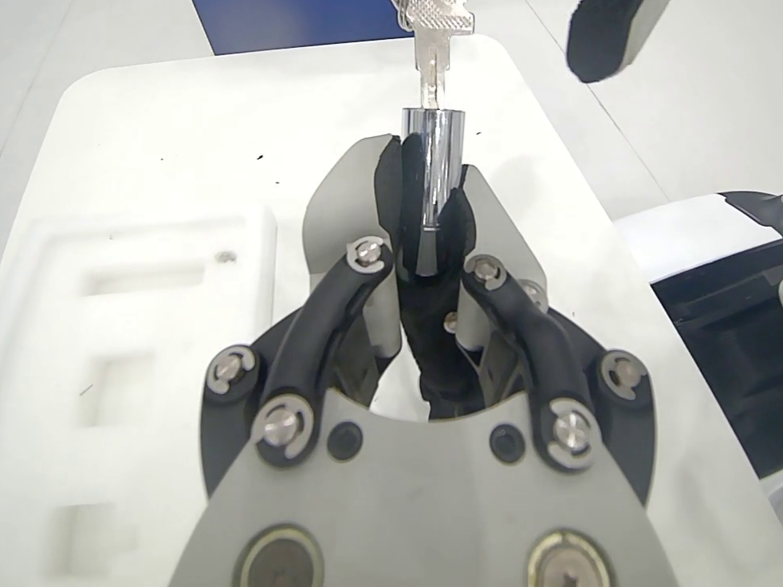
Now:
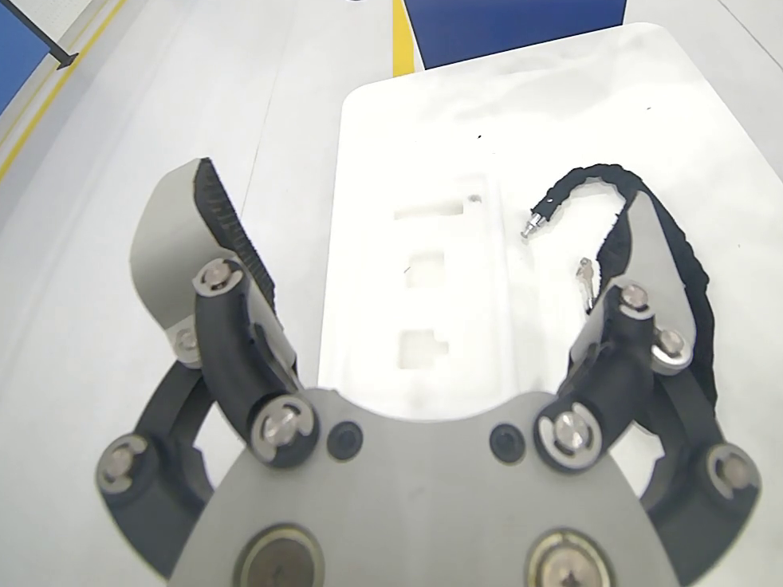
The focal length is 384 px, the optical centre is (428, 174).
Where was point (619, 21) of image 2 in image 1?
hidden
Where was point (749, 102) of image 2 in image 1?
[572, 130]
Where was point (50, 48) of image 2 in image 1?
out of view
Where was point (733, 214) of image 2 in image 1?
[565, 272]
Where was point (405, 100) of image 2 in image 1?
[161, 95]
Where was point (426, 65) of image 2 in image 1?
[214, 51]
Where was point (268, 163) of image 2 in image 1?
[15, 169]
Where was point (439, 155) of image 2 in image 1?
[194, 182]
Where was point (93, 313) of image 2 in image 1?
out of view
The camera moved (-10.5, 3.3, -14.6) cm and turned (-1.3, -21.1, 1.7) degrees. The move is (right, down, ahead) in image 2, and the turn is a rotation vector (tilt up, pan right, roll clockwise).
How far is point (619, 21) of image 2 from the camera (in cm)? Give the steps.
Same point in image 1: hidden, so can't triangulate
Depth by eye ≈ 72.9 cm
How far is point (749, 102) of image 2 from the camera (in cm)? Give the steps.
Same point in image 1: (572, 130)
Lens distortion: too large to triangulate
Depth by eye ≈ 122.7 cm
